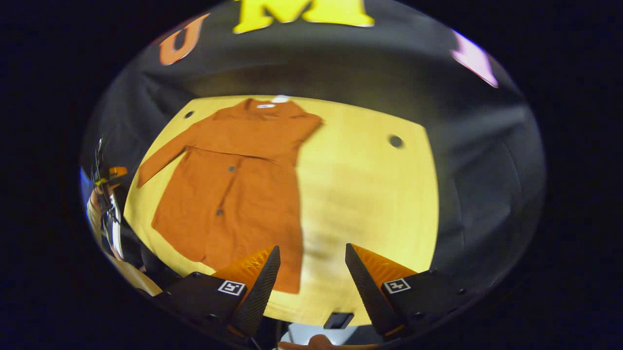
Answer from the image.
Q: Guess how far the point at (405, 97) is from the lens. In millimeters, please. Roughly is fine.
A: 390 millimetres
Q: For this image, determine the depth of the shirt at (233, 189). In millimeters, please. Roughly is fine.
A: 341 millimetres
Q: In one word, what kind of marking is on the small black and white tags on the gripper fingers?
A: Symbol
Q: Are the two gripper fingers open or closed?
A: Open
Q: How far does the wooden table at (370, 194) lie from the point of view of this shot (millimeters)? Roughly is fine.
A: 356 millimetres
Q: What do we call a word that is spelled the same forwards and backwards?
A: It is called a palindrome.
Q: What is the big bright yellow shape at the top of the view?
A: A letter M
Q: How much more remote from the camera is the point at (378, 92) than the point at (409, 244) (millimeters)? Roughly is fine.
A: 116 millimetres
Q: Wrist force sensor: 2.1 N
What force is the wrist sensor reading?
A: The wrist sensor is reading 2.1 N.
